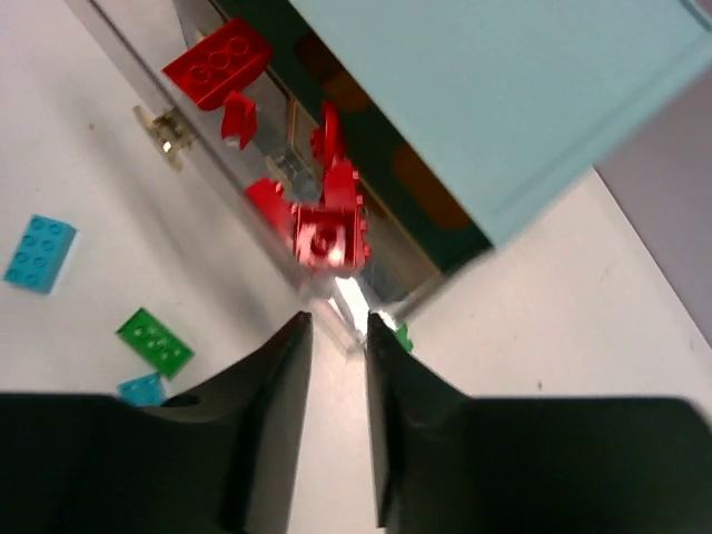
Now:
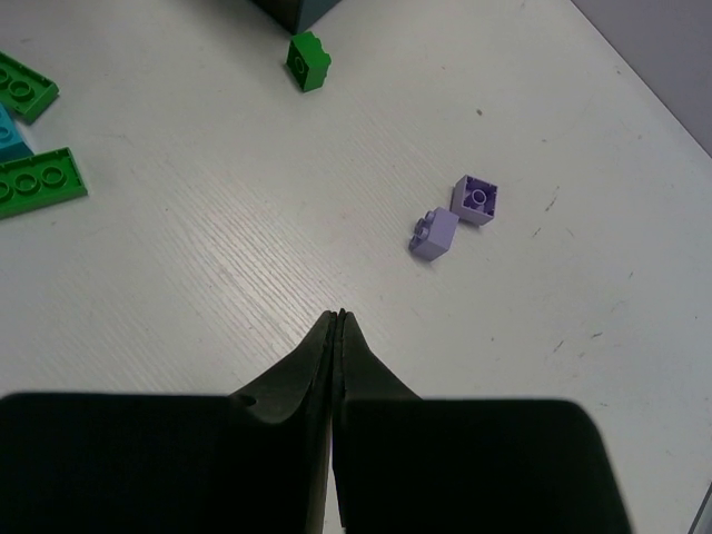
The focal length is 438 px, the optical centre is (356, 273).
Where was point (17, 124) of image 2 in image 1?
[160, 379]
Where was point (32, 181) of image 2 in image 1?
hidden
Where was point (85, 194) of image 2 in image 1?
hidden
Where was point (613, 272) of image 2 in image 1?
out of view
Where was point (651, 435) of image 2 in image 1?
out of view
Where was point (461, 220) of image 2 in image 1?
hidden
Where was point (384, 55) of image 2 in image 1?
[463, 324]
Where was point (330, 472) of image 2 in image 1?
on the gripper
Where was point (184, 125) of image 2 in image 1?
hidden
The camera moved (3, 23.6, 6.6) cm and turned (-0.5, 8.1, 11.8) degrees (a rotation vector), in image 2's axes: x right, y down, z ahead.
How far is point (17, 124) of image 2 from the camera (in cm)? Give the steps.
Match in image 1: (160, 379)
Lens distortion: small
With the camera's turn undone = (160, 379) rotated by (0.5, -8.1, -11.8) degrees = (110, 430)
Shift in y = 430 − 124 = 306 px
Pixels from centre = 430 − 273 = 157 px
Depth = (focal length × move down − pixels from centre × move ahead) / shift = (438 × 23.6 − 157 × 6.6) / 306 = (10336.8 − 1036.2) / 306 = 9300.6 / 306 = 30.4 cm
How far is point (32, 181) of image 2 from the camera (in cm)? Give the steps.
Match in image 1: hidden, so can't triangulate
Estimated depth ≈ 28.8 cm
